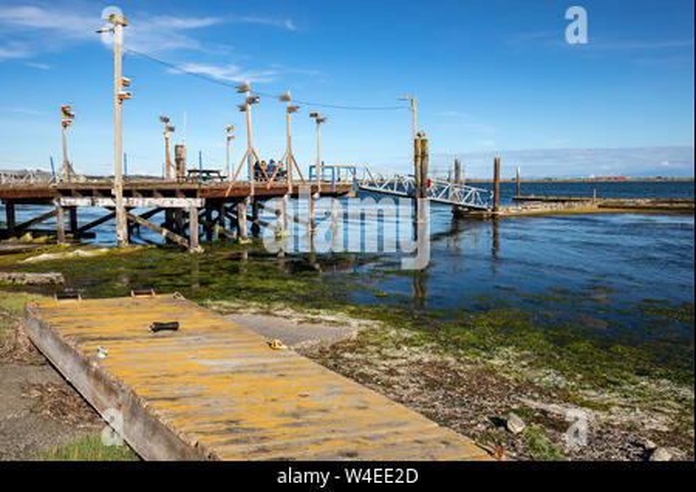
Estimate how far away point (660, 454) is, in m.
6.090
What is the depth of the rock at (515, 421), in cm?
689.1
